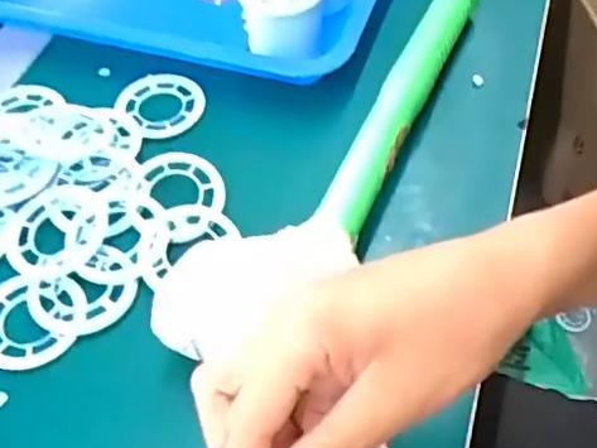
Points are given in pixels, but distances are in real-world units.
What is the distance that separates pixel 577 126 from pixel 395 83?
717 mm

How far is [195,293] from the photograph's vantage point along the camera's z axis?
14.23 inches

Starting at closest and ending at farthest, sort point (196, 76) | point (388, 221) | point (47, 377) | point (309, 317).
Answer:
point (309, 317)
point (47, 377)
point (388, 221)
point (196, 76)

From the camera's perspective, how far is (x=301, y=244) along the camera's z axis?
37.5 cm

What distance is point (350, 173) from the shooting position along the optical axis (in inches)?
15.86

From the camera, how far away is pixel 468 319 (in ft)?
0.859

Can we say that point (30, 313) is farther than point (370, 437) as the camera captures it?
Yes

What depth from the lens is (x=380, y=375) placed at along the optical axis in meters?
0.259

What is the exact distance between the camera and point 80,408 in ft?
1.222

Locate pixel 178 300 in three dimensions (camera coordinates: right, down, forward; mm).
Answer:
(-58, 37, 362)

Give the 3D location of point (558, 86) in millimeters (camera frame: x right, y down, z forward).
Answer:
(375, -199, 1031)

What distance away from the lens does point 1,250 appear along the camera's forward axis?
423 mm

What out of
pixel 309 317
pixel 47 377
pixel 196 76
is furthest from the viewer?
pixel 196 76

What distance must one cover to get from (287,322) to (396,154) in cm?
20.6

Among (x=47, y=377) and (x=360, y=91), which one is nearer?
(x=47, y=377)

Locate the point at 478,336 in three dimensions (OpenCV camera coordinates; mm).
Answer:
(66, 41, 263)

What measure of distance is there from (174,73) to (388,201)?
17.9 cm

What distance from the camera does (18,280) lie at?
41.4 cm

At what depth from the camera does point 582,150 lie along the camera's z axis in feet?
3.592

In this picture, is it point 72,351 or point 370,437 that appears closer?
point 370,437

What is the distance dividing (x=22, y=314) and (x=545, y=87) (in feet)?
2.678

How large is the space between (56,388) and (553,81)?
855 millimetres

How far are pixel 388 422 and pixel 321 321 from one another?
44mm
